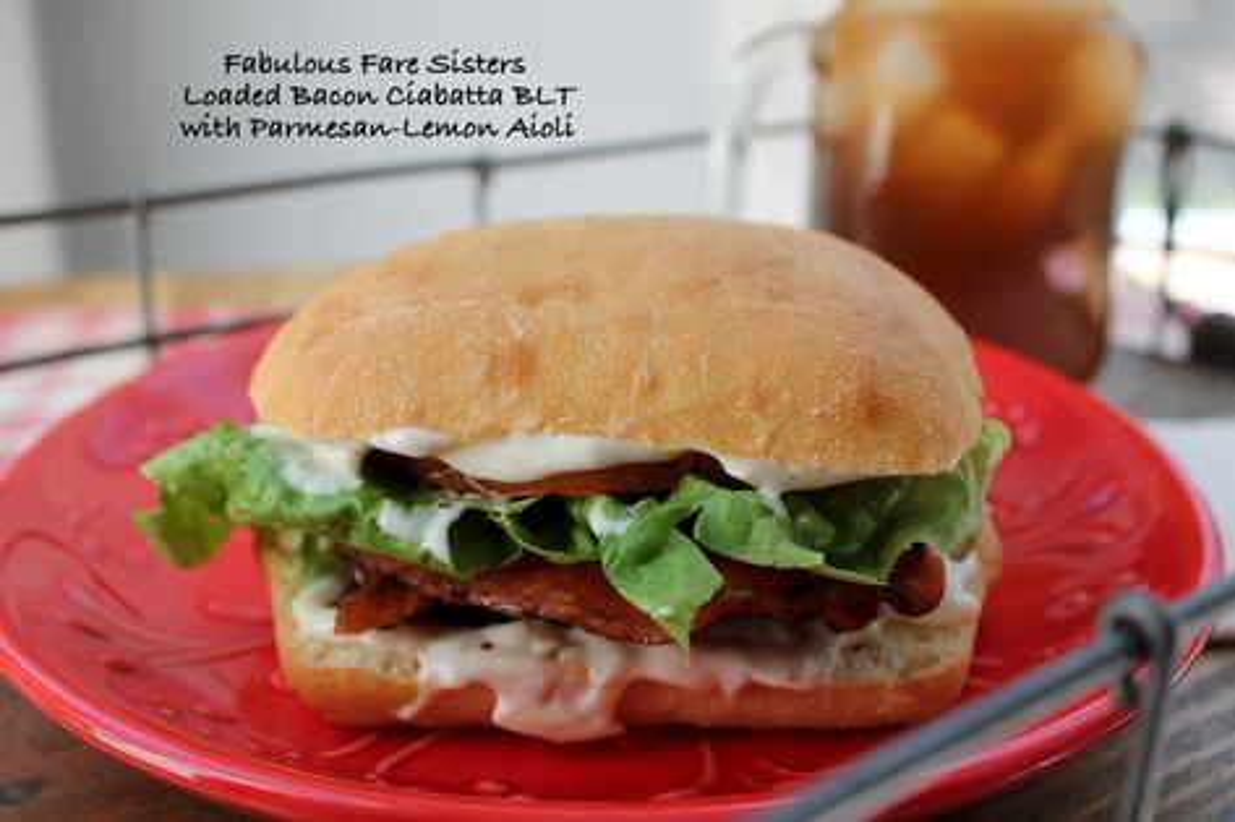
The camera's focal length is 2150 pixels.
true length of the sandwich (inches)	5.2
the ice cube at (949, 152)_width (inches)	1.0
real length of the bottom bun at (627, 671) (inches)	4.3
